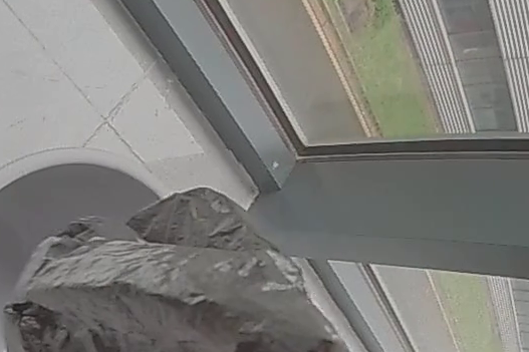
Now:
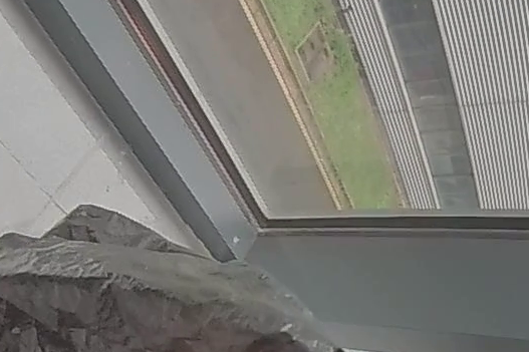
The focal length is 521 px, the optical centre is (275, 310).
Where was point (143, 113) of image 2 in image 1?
[188, 43]
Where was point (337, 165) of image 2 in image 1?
[370, 91]
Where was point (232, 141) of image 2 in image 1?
[271, 71]
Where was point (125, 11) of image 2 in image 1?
out of view
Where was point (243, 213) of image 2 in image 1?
[282, 140]
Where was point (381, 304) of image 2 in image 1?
[411, 219]
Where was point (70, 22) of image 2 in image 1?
out of view
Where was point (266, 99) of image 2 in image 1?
[302, 29]
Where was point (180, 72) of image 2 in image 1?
[222, 6]
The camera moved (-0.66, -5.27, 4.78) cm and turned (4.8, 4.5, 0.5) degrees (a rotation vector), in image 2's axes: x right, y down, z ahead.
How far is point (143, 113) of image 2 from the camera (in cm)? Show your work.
In image 1: (188, 43)
Lens distortion: too large to triangulate
Depth ≈ 55.0 cm
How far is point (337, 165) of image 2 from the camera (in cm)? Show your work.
In image 1: (370, 91)
Lens distortion: too large to triangulate
Depth ≈ 61.1 cm
